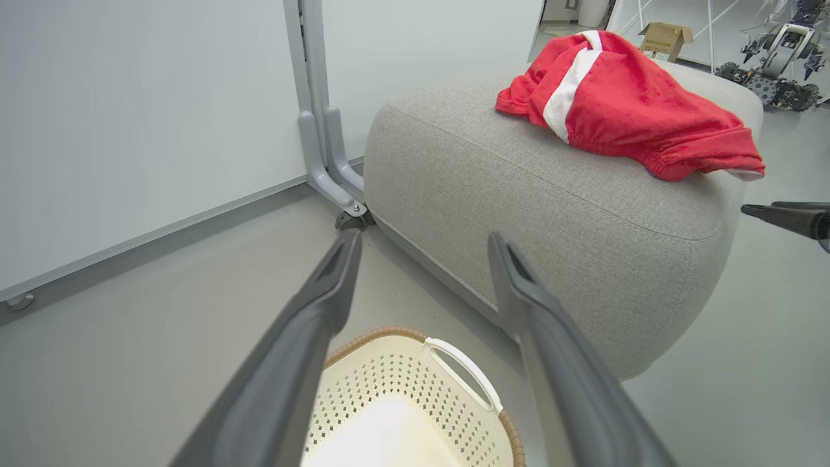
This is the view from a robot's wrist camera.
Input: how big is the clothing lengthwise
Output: Approximately 11.8 inches.
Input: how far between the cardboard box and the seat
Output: Approximately 130.1 inches.
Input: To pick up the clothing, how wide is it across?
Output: Approximately 4.6 inches.
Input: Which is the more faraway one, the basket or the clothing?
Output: The basket.
